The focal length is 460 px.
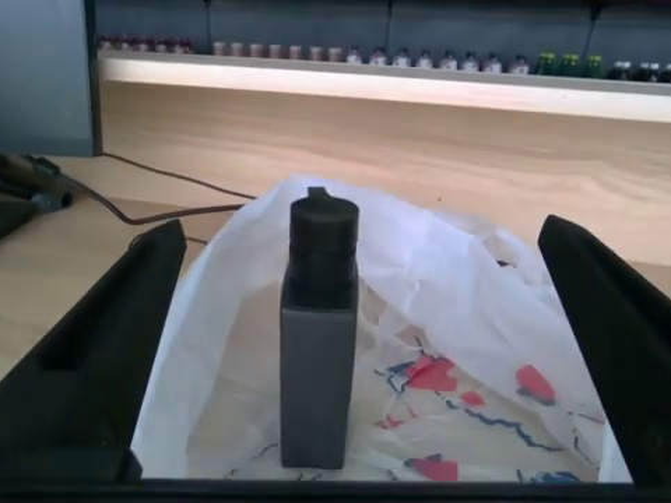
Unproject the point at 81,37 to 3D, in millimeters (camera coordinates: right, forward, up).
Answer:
(-210, 375, 178)

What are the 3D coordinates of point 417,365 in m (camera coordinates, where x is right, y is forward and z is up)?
(0.059, 0.333, -0.083)

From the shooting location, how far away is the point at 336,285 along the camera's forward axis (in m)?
0.22

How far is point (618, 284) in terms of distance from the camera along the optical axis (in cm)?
9.7

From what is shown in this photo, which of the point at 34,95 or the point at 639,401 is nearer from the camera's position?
the point at 639,401

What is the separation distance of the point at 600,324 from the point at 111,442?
98 millimetres

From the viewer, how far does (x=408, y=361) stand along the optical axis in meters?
0.34

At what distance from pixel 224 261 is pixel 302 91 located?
0.19 m

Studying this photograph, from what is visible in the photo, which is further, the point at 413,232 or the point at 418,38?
the point at 418,38

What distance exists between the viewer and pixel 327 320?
209mm

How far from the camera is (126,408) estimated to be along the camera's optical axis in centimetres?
8.6

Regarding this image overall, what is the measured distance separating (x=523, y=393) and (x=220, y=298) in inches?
8.22

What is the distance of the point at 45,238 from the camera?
488 millimetres

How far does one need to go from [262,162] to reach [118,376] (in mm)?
472

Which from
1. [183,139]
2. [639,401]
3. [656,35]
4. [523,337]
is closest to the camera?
[639,401]

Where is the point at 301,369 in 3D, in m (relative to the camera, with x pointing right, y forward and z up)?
(-0.017, 0.222, -0.058)

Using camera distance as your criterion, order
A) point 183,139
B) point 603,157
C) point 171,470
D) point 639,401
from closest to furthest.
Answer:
point 639,401
point 171,470
point 603,157
point 183,139

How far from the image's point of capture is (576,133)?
463mm

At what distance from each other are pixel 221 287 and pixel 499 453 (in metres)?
0.19

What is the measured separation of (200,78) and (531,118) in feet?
1.07

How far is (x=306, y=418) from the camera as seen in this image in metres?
0.24

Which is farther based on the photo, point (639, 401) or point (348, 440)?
point (348, 440)

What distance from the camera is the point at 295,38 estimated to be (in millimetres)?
1776
